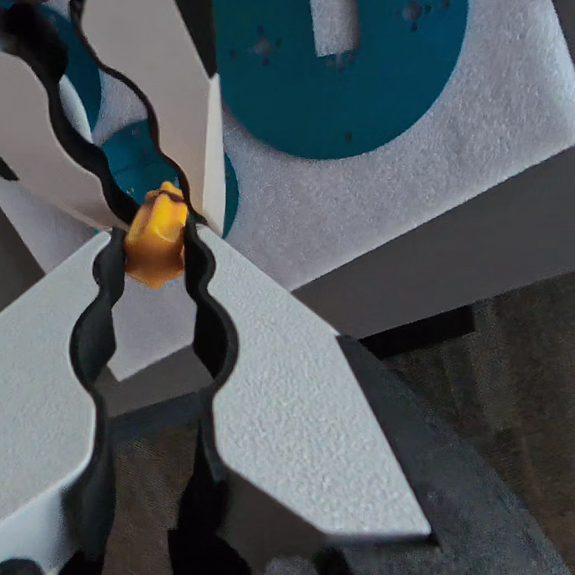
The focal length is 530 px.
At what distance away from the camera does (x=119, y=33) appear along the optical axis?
0.434 feet

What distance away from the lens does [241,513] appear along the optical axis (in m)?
0.071

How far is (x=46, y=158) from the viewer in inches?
5.84

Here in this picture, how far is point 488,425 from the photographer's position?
126.3cm

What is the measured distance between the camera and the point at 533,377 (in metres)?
1.238

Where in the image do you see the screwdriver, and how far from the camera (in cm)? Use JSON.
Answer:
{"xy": [154, 229], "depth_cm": 13.5}

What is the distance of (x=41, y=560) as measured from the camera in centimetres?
6.4

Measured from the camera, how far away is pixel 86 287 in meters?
0.101
